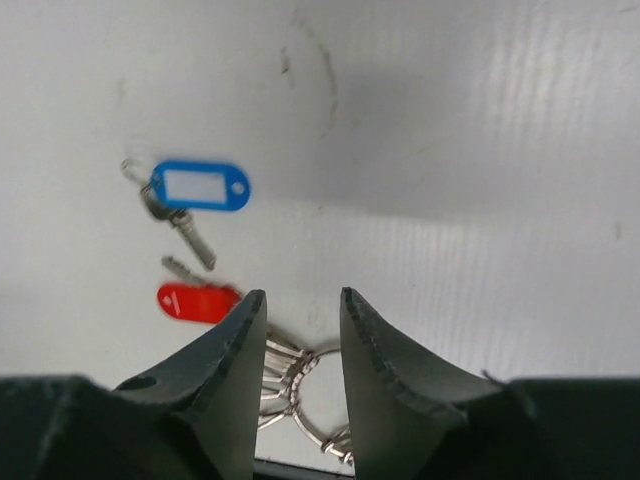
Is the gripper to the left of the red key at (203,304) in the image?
nope

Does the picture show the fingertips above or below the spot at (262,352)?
above

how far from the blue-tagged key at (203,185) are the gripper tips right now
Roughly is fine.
8 centimetres

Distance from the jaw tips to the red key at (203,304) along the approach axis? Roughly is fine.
4 centimetres

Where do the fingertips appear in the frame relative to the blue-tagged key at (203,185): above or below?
below

